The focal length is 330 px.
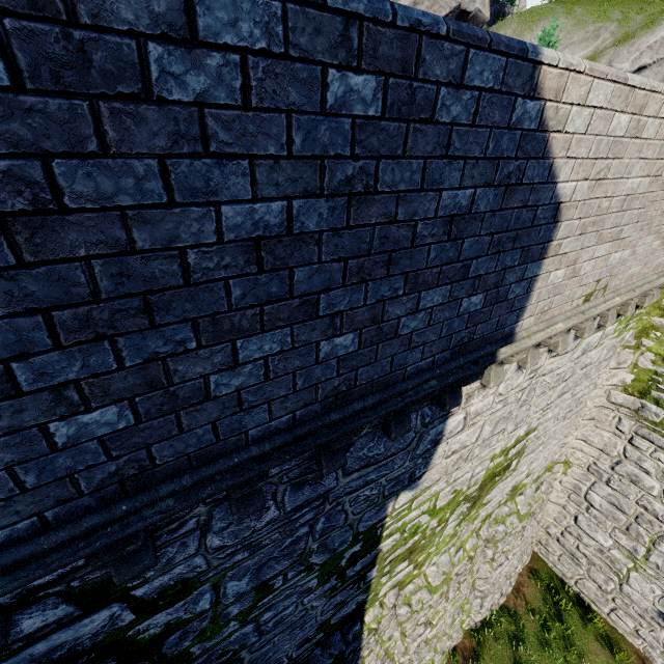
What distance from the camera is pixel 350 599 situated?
6.75 m

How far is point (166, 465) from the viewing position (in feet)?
6.79

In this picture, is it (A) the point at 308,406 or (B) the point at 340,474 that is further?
(B) the point at 340,474

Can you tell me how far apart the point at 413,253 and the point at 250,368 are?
54.6 inches

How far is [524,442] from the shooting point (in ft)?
27.8

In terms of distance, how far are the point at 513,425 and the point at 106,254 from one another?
8.06 meters

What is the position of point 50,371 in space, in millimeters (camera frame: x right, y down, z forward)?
(-1259, 178, 1483)

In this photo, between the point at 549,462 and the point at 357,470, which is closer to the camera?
the point at 357,470

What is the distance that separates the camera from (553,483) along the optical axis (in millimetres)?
12594

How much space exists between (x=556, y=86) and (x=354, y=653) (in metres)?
10.8

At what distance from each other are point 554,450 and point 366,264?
40.3ft

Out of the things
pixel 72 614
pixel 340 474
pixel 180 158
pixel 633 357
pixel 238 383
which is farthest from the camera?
pixel 633 357

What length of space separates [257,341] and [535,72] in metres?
2.56

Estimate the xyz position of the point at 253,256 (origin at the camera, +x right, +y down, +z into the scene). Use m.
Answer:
(-0.41, -0.40, 1.75)

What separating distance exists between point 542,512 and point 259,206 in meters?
16.2

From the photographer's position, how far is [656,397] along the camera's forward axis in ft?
31.3

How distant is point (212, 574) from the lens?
3.74m

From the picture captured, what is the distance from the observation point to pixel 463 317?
316cm

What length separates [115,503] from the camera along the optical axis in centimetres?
197

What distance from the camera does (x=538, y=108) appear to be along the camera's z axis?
7.86ft

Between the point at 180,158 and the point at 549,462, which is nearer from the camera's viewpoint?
the point at 180,158

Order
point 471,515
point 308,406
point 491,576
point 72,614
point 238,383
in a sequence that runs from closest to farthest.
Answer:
point 238,383 < point 308,406 < point 72,614 < point 471,515 < point 491,576

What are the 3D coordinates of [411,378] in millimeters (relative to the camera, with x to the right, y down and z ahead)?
(743, 432, 3107)
